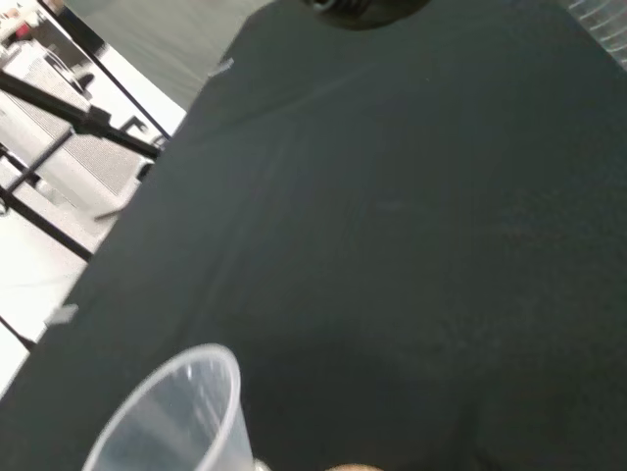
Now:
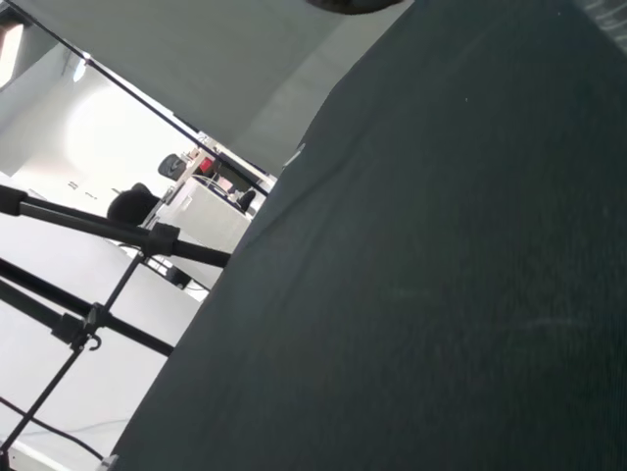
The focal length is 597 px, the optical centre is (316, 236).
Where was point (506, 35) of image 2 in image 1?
[459, 37]
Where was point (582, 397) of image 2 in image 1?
[527, 262]
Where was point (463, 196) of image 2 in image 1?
[437, 149]
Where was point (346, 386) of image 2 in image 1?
[357, 255]
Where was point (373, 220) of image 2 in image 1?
[352, 150]
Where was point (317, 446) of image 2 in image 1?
[342, 287]
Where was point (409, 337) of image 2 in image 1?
[407, 229]
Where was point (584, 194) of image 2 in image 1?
[525, 165]
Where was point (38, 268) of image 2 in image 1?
out of view
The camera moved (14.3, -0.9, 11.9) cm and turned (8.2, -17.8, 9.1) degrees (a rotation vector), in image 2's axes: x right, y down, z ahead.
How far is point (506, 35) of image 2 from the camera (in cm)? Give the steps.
Match in image 1: (459, 37)
Lens distortion: small
Corrected for the turn = (459, 37) rotated by (-8.2, 17.8, -9.1) degrees = (635, 73)
Shift in x = 635 - 506 = 129 px
Pixels from centre = 635 - 316 = 319 px
Depth = (focal length * move right - pixels from centre * move ahead) / shift = (597 * 14.3 - 319 * 11.9) / 129 = (8537.1 - 3796.1) / 129 = 4741 / 129 = 36.8 cm
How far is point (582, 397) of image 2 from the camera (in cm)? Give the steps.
Match in image 1: (527, 262)
Lens distortion: small
Corrected for the turn = (527, 262) rotated by (-8.2, 17.8, -9.1) degrees = (784, 304)
Shift in x = 784 - 582 = 202 px
Pixels from centre = 784 - 316 = 468 px
Depth = (focal length * move right - pixels from centre * move ahead) / shift = (597 * 14.3 - 468 * 11.9) / 202 = (8537.1 - 5569.2) / 202 = 2967.9 / 202 = 14.7 cm
